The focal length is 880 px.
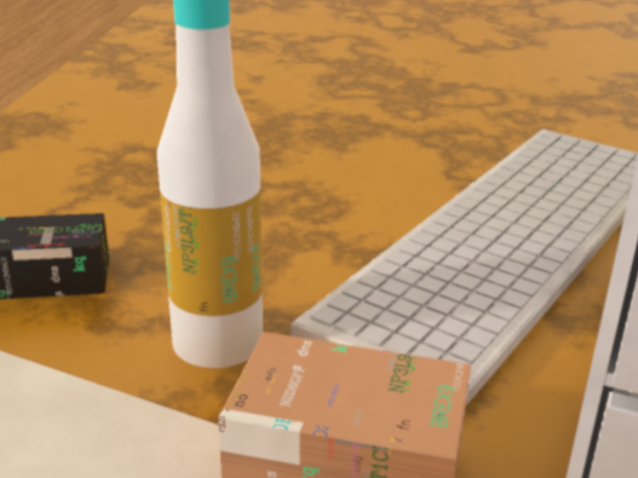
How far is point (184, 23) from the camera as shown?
0.473 meters

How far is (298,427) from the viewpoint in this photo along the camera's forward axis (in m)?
0.418

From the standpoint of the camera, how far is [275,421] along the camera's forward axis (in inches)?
16.60

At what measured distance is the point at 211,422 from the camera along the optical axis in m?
0.516

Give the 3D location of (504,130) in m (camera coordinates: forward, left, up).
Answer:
(0.930, -0.197, 0.116)

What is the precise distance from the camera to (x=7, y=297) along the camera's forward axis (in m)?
0.627

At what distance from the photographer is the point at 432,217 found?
2.367 feet

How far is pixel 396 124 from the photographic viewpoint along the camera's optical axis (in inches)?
36.91

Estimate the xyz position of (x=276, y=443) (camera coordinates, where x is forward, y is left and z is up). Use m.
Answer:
(0.423, 0.021, -0.099)

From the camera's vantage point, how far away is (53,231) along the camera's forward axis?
2.075ft

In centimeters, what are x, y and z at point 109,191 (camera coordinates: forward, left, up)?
(78.1, 18.5, 4.1)

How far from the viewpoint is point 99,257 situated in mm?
621
